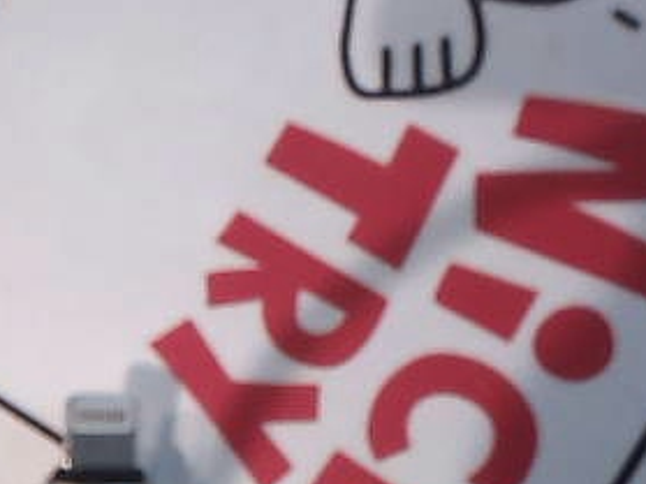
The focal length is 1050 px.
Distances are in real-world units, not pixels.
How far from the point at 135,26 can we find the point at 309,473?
0.156ft

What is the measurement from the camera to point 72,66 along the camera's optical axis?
0.107 meters

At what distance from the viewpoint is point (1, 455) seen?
0.101m

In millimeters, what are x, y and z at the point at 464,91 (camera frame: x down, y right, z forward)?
(-14, 13, 102)

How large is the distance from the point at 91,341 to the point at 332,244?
0.083ft

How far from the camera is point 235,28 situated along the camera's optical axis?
10.5 cm

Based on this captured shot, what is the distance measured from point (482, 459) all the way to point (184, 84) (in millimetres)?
46

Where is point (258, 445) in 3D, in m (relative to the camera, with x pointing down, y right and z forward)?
(0.019, -0.006, 0.098)

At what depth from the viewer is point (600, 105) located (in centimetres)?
10.0

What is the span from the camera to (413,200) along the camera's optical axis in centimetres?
10.0

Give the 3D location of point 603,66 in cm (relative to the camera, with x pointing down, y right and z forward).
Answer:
(-1.5, 2.4, 10.1)

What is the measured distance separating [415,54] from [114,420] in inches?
1.73

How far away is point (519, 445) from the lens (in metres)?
0.095

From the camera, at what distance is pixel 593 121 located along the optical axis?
0.100 metres

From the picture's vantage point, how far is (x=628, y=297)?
0.097 metres

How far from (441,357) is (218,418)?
2.1cm

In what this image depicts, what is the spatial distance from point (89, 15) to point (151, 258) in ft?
0.085

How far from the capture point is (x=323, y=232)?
0.101 m
